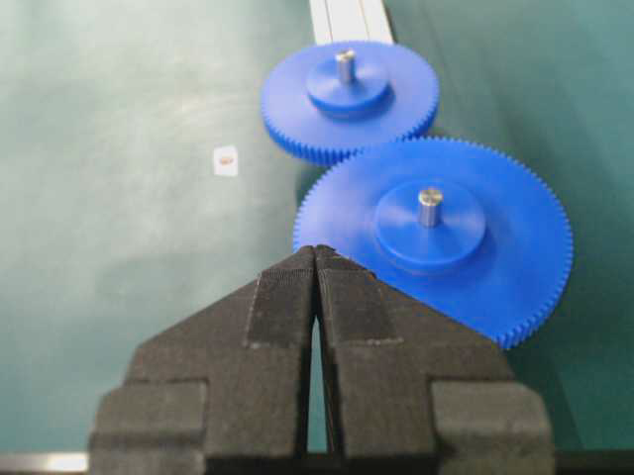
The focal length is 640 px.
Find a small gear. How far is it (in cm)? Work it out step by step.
Location: (338, 99)
Endpoints: (265, 124), (431, 68)
Apparent size = √((431 - 265)² + (124 - 68)²) = 175 px
True size ≈ 12.2 cm
Distance = focal length × true size / apparent size = 640 × 12.2 / 175 = 44.6 cm
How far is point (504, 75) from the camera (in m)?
0.511
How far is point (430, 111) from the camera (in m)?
0.420
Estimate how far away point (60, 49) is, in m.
0.602
